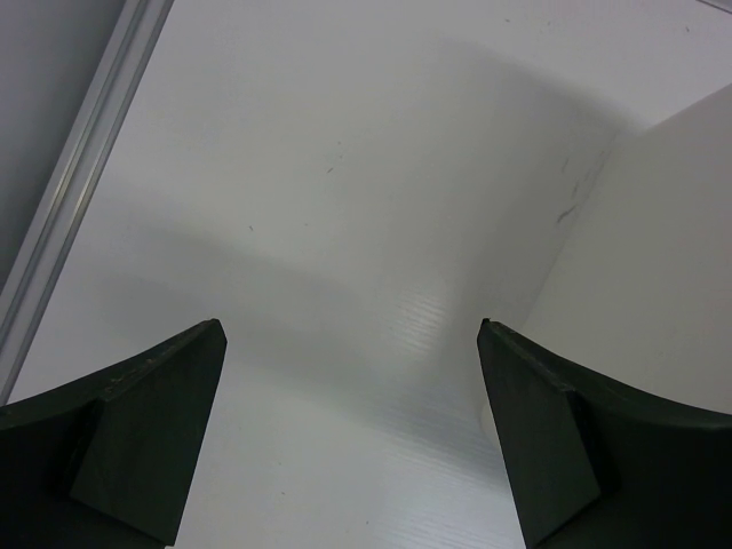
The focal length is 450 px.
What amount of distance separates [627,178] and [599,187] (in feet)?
0.110

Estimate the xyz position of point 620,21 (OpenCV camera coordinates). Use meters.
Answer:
(0.207, -0.211, 0.368)

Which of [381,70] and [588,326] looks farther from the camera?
[381,70]

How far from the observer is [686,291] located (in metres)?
0.206

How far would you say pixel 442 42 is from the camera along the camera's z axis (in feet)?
1.174

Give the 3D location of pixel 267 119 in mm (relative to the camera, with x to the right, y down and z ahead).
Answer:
(-80, -120, 345)

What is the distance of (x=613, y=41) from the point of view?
0.366 meters

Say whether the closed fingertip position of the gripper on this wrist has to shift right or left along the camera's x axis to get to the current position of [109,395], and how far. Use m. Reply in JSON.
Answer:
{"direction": "left", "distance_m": 0.044}

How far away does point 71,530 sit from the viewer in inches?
2.95

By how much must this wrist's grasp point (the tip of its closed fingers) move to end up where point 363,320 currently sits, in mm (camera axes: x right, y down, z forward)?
(1, 16, 190)

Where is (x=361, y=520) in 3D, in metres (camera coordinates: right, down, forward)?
(-0.006, 0.181, 0.328)

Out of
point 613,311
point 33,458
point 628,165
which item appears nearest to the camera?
point 33,458

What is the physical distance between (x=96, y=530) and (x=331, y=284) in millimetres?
263

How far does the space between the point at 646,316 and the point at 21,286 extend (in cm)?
41.7

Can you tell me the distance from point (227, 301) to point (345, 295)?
0.292 ft

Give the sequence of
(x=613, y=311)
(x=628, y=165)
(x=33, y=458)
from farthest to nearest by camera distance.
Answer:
1. (x=628, y=165)
2. (x=613, y=311)
3. (x=33, y=458)

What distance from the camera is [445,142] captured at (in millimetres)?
353

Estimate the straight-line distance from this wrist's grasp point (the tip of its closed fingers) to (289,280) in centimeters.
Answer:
19.7

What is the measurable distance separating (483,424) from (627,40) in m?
0.334

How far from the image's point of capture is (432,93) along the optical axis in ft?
1.163

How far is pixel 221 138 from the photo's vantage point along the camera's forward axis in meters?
0.342

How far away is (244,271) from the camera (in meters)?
0.337

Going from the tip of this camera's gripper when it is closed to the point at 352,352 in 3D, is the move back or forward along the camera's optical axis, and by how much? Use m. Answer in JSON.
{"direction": "forward", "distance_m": 0.188}

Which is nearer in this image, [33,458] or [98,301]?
[33,458]

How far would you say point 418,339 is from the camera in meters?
0.341

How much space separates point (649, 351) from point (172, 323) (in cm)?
30.4

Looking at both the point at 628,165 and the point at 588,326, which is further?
the point at 628,165
